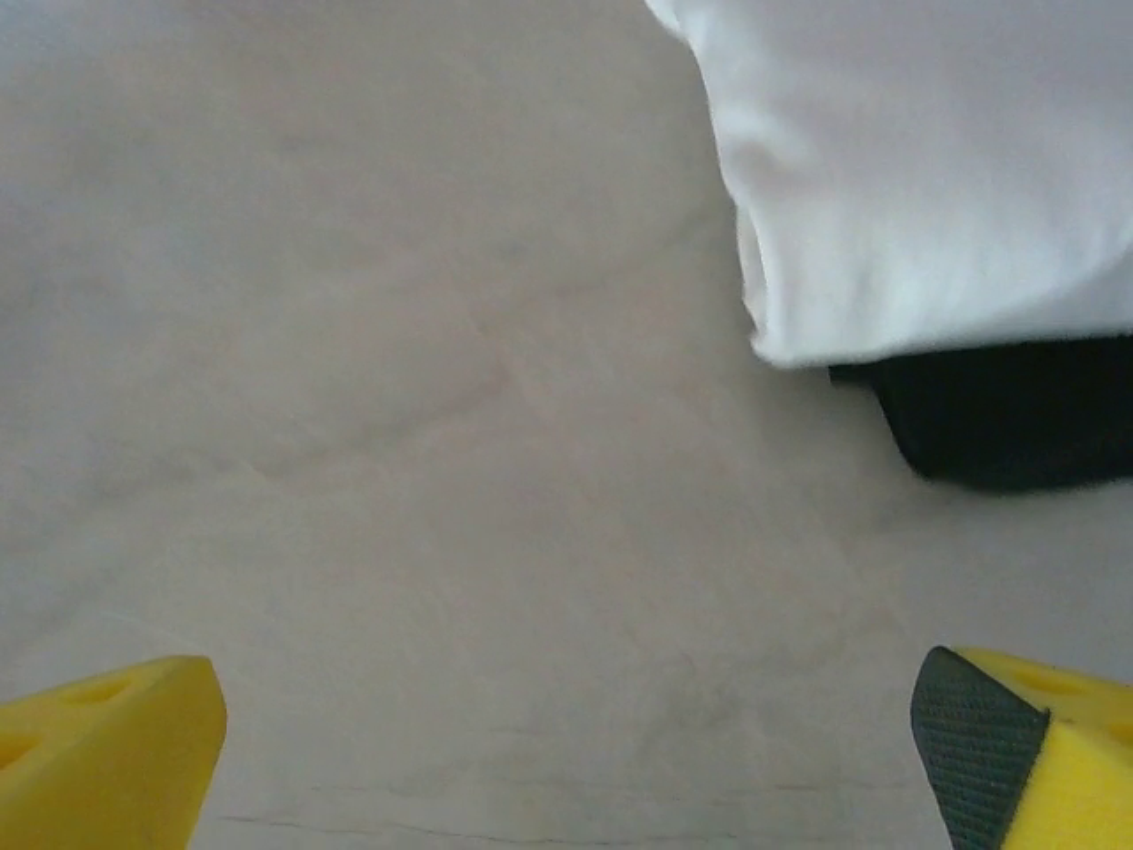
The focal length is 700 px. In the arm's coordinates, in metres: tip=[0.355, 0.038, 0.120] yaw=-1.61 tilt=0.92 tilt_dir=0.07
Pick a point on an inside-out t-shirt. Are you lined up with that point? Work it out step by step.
Inside-out t-shirt: pixel (921, 160)
Going straight down, the gripper lands at: (624, 729)
Error right in the picture ≈ 0.079 m
Error up in the picture ≈ 0.114 m
Picture right, in the arm's axes = (cos(yaw), sin(yaw)) = (cos(-1.61), sin(-1.61)) = (-0.039, -0.999)
Picture up, in the arm's axes = (-sin(yaw), cos(yaw)) = (0.999, -0.039)
Move = error right × picture right + error up × picture up = 0.079 × (-0.039, -0.999) + 0.114 × (0.999, -0.039) = (0.111, -0.083) m
Goal = tip + move = (0.355, 0.038) + (0.111, -0.083) = (0.466, -0.045) m
Length of the move = √(0.111² + (-0.083)²) = 0.139 m
Lined up (within 0.02 m)? 0.139 ≥ 0.02, so no
